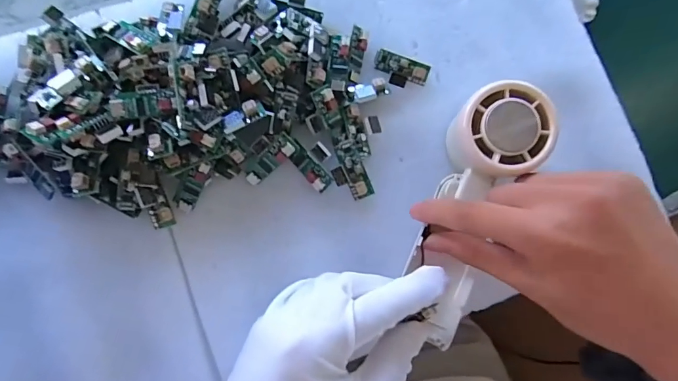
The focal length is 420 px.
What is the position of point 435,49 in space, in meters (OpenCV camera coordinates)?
(0.070, -0.102, 0.307)

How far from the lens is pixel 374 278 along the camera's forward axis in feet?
0.76

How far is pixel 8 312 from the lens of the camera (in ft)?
0.86

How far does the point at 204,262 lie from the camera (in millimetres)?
270

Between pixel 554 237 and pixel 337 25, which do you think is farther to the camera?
pixel 337 25

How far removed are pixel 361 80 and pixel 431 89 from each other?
51 millimetres

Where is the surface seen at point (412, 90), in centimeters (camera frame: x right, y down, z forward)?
(5.1, -7.1, 29.8)

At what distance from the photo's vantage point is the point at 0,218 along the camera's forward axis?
0.864 ft

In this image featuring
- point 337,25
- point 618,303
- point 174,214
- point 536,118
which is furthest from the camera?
point 337,25

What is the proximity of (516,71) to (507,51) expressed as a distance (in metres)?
0.02

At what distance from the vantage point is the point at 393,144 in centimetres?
29.3

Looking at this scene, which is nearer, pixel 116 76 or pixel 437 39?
pixel 116 76

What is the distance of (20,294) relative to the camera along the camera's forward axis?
0.26 metres

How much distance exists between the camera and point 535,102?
0.24 m

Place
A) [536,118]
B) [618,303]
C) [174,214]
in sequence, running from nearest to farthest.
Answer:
[618,303]
[536,118]
[174,214]

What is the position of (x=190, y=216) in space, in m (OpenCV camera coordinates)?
(-0.094, 0.016, 0.270)

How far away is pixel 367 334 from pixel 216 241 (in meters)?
0.12

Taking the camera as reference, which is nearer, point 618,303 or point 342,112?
point 618,303

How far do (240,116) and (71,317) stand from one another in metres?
0.16

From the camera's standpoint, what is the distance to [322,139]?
278mm

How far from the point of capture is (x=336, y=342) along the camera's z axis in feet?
0.67

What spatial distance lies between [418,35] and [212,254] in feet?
0.69

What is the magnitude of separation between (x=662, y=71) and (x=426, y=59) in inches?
12.32
